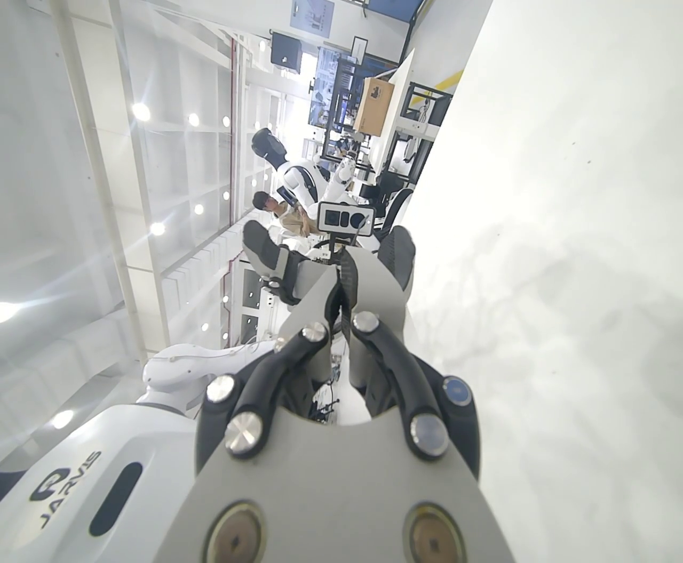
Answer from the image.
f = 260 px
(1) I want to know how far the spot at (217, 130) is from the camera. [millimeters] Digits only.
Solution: 4776
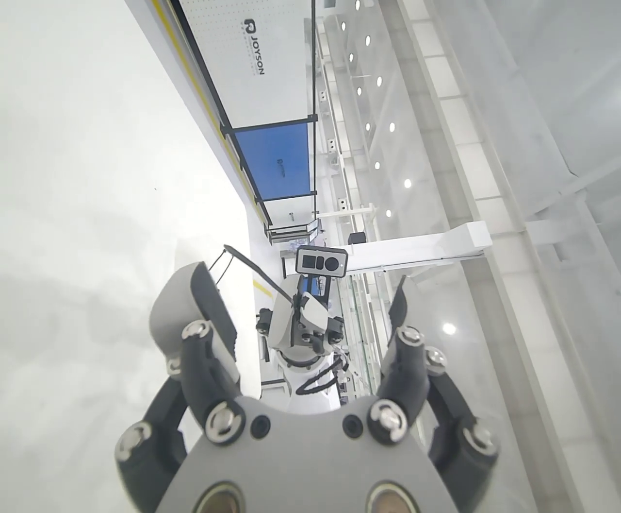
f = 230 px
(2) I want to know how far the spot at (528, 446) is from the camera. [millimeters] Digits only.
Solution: 2386
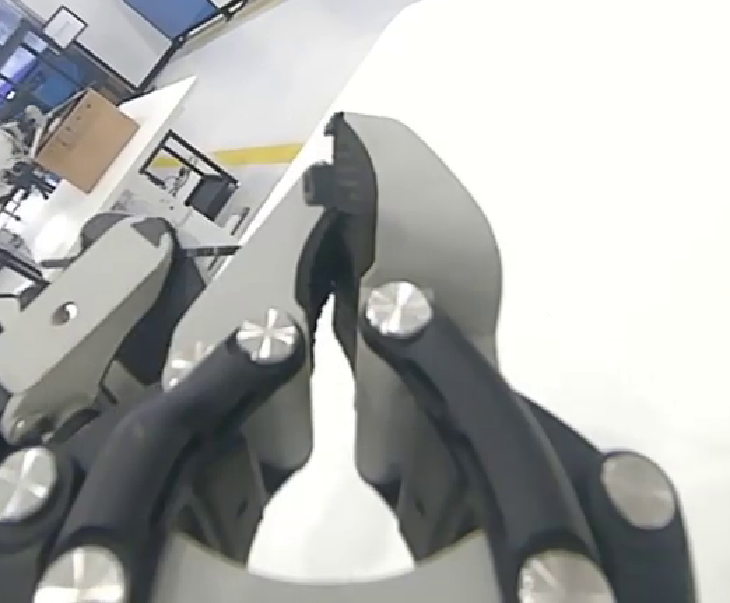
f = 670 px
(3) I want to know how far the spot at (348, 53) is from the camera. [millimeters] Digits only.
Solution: 2422
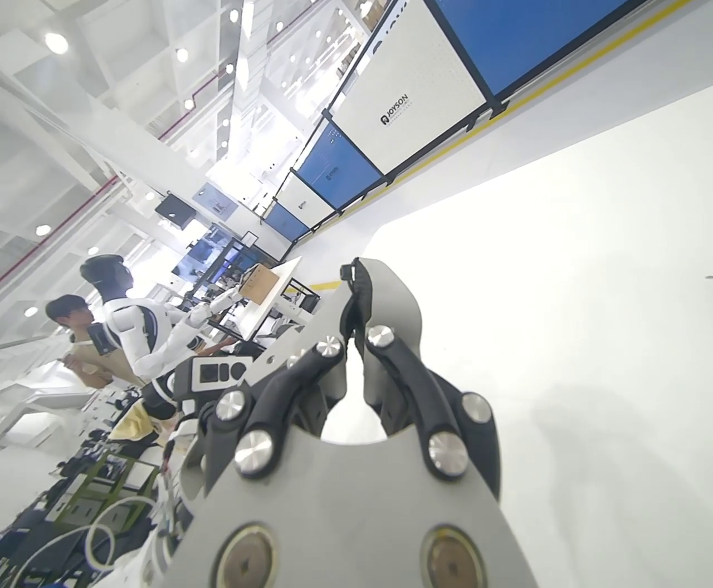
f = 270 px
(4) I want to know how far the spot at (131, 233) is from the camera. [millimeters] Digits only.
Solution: 4516
